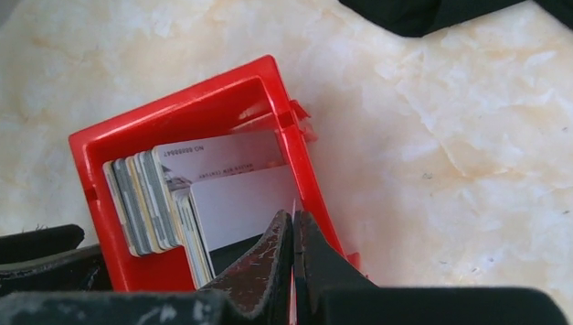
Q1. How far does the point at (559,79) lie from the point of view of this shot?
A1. roughly 24.1 cm

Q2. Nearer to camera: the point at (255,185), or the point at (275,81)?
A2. the point at (275,81)

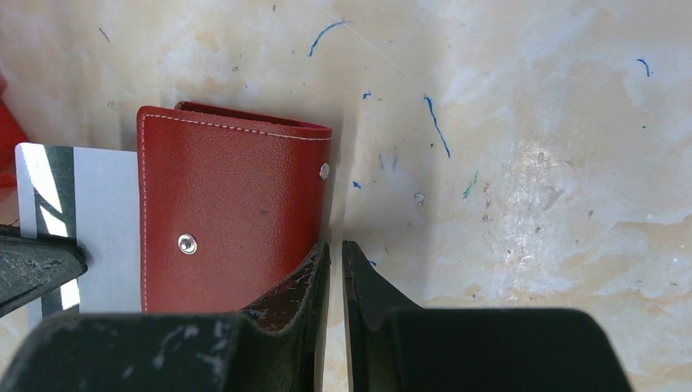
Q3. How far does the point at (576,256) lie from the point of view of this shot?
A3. roughly 13.1 cm

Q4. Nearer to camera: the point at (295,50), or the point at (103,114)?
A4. the point at (295,50)

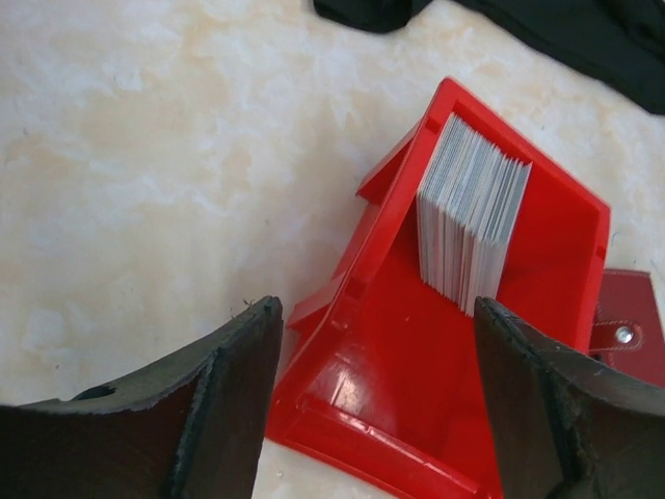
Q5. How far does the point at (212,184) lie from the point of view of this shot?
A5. roughly 24.2 cm

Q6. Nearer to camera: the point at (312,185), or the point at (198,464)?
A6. the point at (198,464)

